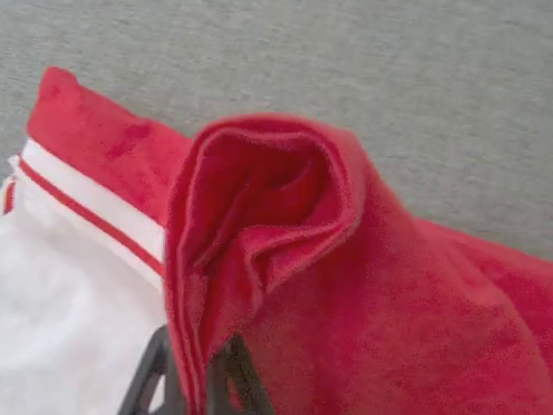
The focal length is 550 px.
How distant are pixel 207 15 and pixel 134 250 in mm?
112

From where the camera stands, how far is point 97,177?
18.6cm

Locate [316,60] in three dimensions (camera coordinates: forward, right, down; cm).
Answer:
(21.6, 1.4, -5.4)

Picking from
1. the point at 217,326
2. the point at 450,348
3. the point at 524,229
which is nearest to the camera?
the point at 217,326

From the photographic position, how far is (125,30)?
239 millimetres

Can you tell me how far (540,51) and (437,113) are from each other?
0.129 feet

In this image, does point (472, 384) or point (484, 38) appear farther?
point (484, 38)

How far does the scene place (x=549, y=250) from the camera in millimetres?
177

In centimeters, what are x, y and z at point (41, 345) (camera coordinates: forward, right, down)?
(16.3, -7.4, 4.3)

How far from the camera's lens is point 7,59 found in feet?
0.81

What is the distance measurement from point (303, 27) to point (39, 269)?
0.442 ft

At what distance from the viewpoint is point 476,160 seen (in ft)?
0.63

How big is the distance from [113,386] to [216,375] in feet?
0.28

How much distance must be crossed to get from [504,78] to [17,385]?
7.52 inches

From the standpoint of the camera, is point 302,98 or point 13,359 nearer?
point 13,359

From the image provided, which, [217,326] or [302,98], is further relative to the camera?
[302,98]

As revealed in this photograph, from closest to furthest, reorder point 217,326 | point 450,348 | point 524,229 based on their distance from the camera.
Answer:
point 217,326 < point 450,348 < point 524,229

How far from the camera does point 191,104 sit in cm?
21.8

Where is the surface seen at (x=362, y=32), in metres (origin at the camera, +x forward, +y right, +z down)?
(0.218, 0.031, -0.064)

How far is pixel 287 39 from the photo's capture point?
223mm

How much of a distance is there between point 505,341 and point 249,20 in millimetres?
155

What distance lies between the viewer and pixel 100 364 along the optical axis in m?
0.16

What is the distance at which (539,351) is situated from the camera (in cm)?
14.8
